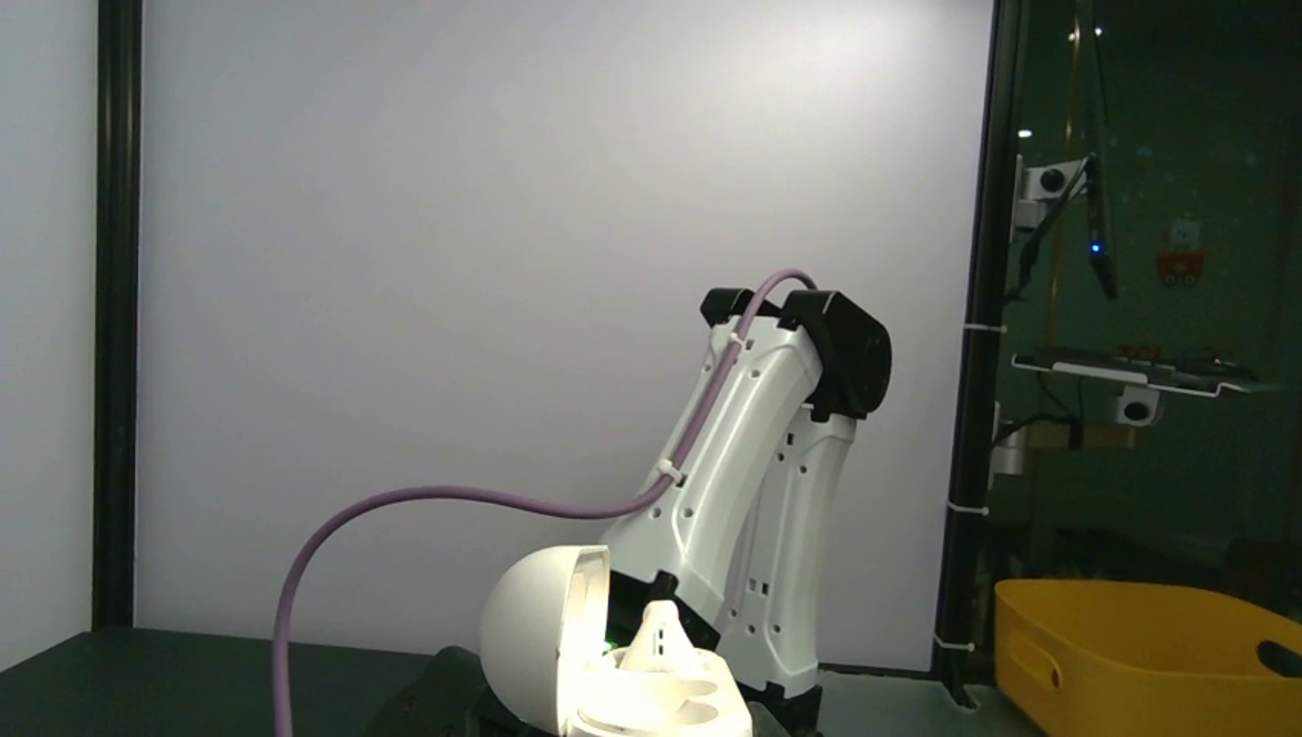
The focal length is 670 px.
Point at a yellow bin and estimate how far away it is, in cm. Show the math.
Pixel: (1136, 641)
Opposite edges: (995, 658), (1258, 658)
Apparent size = 1258 - 995 = 263 px
Physical size ≈ 29.6 cm
Depth = focal length * physical size / apparent size = 670 * 29.6 / 263 = 75.4 cm
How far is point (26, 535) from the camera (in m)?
0.711
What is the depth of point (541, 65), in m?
0.756
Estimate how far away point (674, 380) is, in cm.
77.2
